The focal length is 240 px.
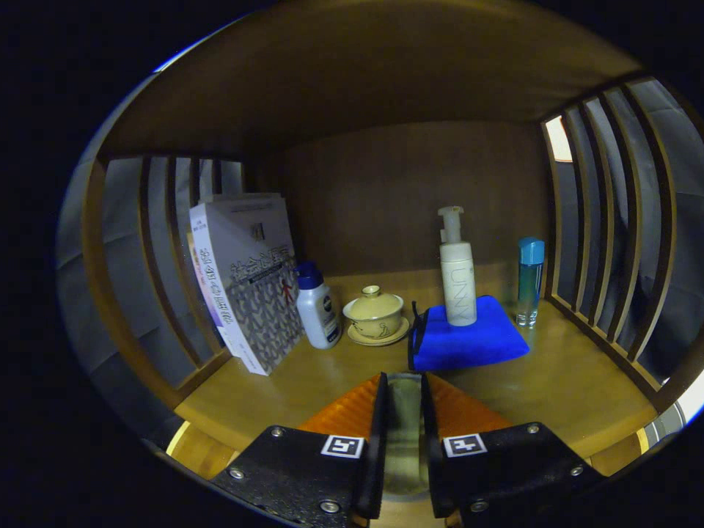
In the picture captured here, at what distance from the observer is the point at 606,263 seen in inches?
6.06

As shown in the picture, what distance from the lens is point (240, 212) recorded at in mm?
273

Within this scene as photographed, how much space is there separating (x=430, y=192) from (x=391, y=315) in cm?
22.3

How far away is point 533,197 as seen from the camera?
0.293 metres

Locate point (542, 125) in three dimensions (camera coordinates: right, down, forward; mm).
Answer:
(277, -264, 223)

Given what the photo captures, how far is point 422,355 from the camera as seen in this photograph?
0.250 metres

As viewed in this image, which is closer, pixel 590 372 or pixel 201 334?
pixel 590 372

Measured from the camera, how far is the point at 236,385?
0.843 ft

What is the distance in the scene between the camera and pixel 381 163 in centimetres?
35.5

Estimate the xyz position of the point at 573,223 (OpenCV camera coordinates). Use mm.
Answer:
(306, -73, 227)

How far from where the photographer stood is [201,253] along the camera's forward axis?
0.237 m

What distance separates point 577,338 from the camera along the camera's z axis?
0.194 metres

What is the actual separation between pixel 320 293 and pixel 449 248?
0.180m

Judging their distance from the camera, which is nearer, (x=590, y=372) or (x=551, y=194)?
(x=590, y=372)

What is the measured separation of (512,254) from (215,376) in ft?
1.703

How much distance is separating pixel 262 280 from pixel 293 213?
173 millimetres

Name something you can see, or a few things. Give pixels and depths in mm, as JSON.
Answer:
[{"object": "blue cloth", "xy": [468, 345], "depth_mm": 240}, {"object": "yellow lidded cup", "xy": [374, 314], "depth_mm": 291}, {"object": "white pump bottle", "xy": [457, 279], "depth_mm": 287}, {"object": "small white bottle", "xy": [317, 306], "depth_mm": 307}, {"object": "books", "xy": [248, 279], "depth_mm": 282}, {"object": "thin blue bottle", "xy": [530, 281], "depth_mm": 249}]

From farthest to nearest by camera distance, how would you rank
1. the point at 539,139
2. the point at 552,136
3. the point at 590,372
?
the point at 539,139 → the point at 552,136 → the point at 590,372
